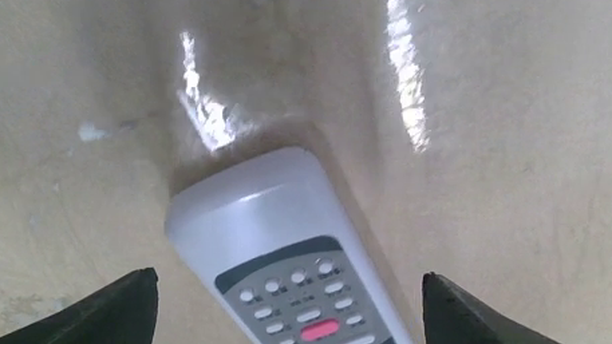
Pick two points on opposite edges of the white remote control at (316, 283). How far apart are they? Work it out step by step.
True span ~ 5.3 cm
Edges: (238, 324), (368, 257)
Span in the image = sqrt((368 - 238)**2 + (324 - 257)**2) = 146 px
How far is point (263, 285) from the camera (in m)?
0.18
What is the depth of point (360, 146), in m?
0.17
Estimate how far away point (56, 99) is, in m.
0.15
